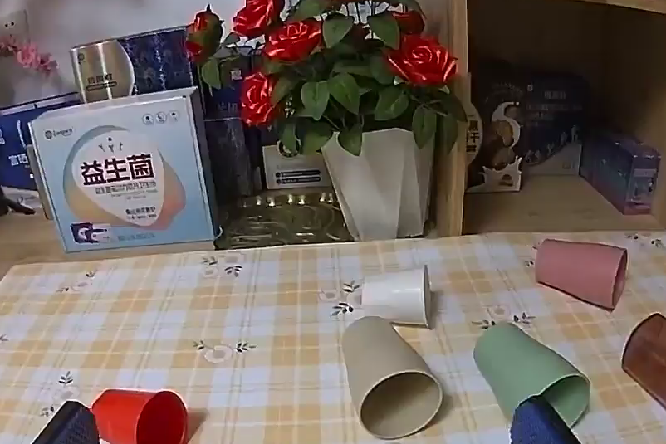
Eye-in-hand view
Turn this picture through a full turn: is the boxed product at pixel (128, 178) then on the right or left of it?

left

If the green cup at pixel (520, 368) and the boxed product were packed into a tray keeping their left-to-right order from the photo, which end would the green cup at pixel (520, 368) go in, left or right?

right

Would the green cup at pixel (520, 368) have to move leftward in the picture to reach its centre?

yes

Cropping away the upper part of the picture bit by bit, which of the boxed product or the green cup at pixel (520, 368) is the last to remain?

the green cup

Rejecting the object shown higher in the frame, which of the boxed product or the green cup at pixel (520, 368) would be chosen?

the green cup

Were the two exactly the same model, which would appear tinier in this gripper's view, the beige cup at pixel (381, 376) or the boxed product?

the boxed product

